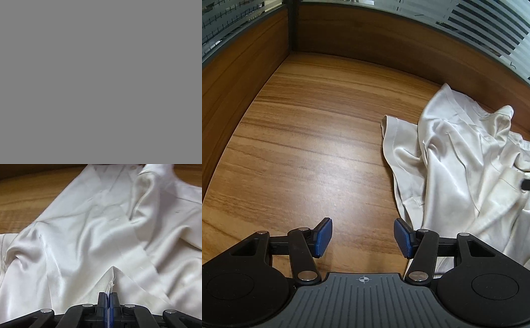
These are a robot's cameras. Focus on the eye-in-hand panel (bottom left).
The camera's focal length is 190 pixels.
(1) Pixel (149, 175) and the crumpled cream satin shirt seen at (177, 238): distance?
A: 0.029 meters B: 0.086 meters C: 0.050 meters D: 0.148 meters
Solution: B
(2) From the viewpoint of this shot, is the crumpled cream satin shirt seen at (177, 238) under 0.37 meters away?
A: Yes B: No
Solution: A
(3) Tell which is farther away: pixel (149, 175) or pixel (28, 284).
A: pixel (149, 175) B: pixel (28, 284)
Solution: B
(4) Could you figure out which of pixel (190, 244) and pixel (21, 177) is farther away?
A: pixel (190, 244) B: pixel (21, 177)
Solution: B
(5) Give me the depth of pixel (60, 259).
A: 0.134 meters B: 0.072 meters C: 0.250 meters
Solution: C
